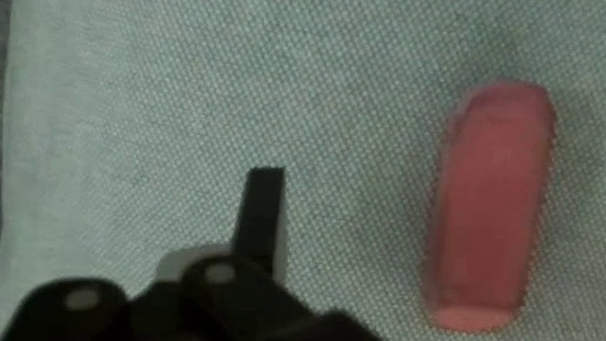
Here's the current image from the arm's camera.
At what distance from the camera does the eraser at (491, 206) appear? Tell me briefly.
The eraser at (491, 206) sits 17.6 cm from the camera.
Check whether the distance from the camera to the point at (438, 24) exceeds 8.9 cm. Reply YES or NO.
YES
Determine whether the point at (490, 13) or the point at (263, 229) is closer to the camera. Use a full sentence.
Between the point at (490, 13) and the point at (263, 229), the lens is nearest to the point at (263, 229).
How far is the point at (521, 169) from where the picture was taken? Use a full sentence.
From the lens, the point at (521, 169) is about 17.3 cm away.
